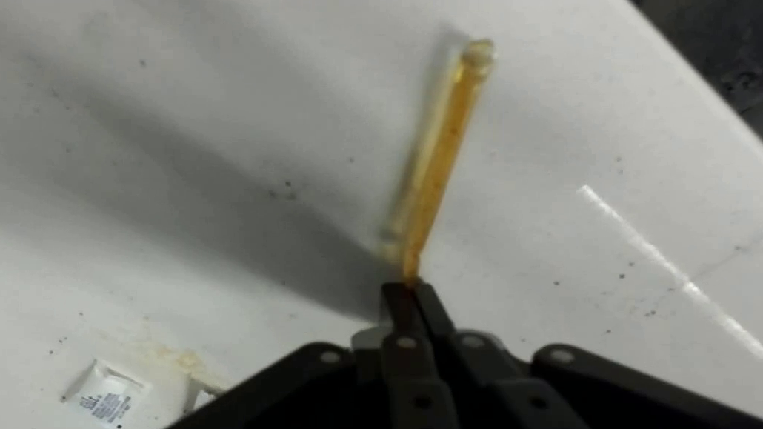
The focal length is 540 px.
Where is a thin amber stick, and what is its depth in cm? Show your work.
Position in the image: (447, 141)
Endpoints: (401, 266), (480, 41)
Apparent size = √((480 − 401)² + (266 − 41)²) = 238 px
Real size ≈ 6.5 cm
Depth = focal length × real size ÷ apparent size = 540 × 6.5 ÷ 238 = 14.7 cm
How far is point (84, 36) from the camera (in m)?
0.14
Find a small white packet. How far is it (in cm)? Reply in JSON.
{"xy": [109, 397], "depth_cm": 21.8}
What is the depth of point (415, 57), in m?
0.13
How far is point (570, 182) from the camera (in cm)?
14.2
